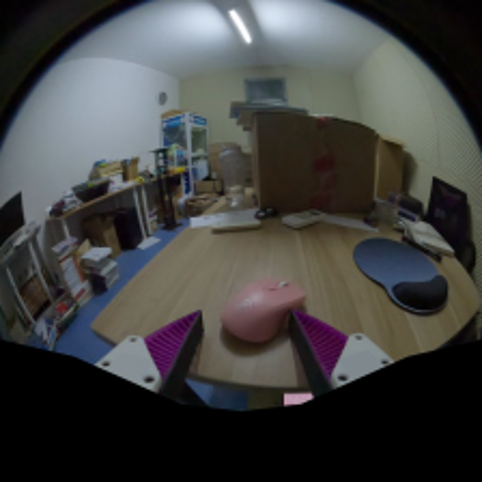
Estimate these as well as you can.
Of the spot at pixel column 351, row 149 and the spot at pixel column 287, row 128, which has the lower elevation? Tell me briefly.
It's the spot at pixel column 351, row 149.
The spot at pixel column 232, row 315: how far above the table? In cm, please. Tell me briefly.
Its height is 2.9 centimetres.
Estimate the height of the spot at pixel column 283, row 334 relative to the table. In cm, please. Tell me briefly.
It's 0.0 centimetres up.
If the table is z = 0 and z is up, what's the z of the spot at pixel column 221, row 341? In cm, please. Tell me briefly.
Its height is 0.0 centimetres.
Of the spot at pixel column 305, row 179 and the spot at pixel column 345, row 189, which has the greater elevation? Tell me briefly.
It's the spot at pixel column 305, row 179.
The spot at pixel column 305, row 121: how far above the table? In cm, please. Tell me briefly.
Its height is 28.7 centimetres.
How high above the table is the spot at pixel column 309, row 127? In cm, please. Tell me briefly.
It's 26.9 centimetres up.
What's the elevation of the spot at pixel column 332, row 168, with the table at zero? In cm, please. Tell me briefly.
It's 14.5 centimetres up.
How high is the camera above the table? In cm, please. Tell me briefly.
It's 17.4 centimetres up.
